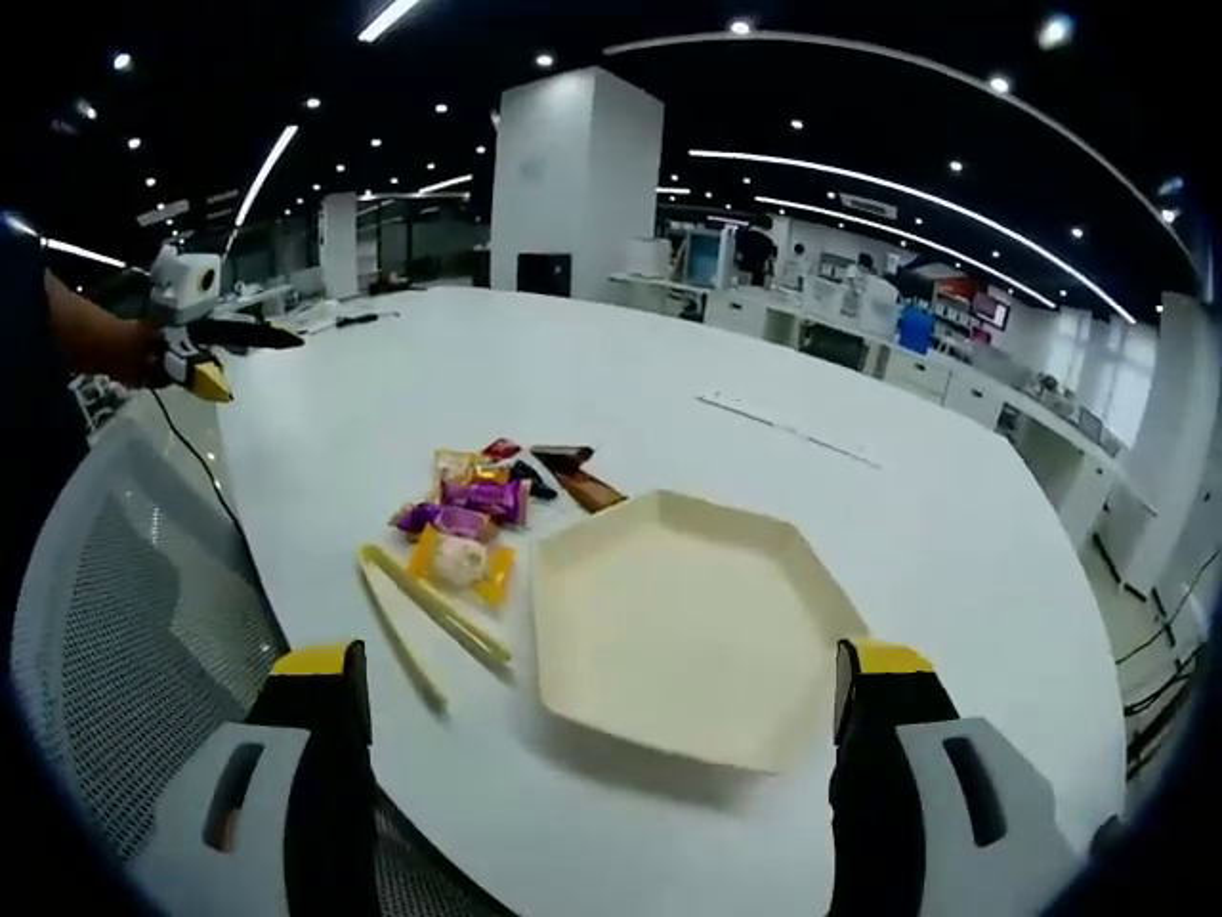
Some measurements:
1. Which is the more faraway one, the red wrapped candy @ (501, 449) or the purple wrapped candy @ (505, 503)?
the red wrapped candy
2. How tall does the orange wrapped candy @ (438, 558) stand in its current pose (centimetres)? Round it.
2 centimetres
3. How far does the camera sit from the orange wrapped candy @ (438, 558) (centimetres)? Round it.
25 centimetres
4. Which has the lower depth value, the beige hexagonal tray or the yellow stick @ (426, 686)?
the yellow stick
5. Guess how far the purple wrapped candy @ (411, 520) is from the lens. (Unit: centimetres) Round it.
28 centimetres
